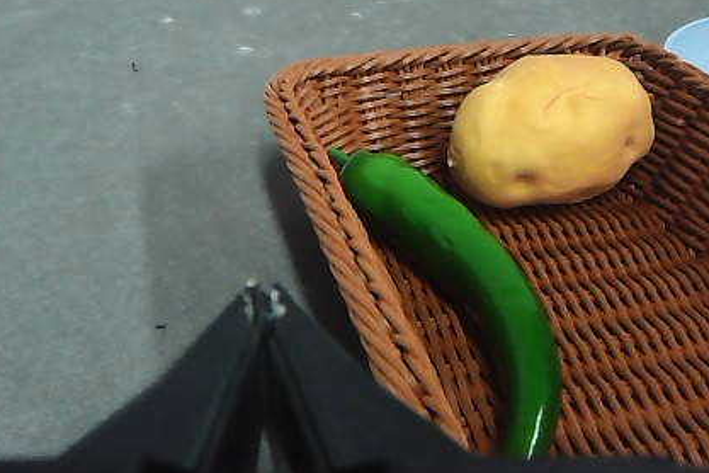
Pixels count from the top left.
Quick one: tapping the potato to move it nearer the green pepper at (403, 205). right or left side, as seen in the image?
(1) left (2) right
(2) right
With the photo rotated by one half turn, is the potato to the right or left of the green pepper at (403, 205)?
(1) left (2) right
(1) left
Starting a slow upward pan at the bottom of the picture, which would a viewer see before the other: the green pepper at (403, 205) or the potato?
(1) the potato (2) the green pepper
(2) the green pepper
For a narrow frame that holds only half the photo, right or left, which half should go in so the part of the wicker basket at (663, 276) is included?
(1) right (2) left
(1) right
